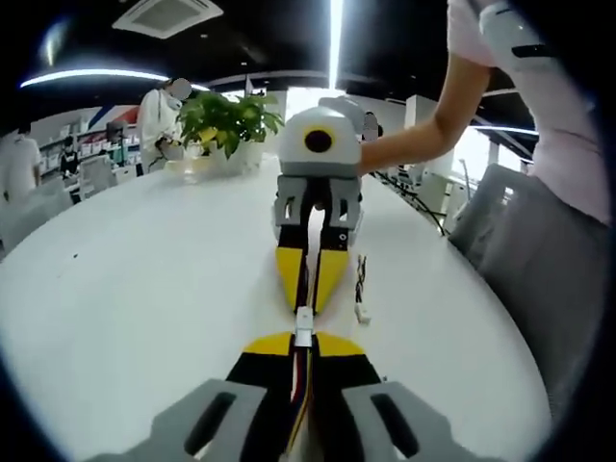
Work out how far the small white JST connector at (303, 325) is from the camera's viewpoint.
12.6 cm.

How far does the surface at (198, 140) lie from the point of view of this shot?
52.4 cm.

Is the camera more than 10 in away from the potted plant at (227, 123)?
Yes.

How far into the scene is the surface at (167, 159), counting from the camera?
99.2 cm.

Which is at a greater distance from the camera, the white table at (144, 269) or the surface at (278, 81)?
The surface at (278, 81).

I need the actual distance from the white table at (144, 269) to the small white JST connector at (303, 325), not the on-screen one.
18.7 cm.

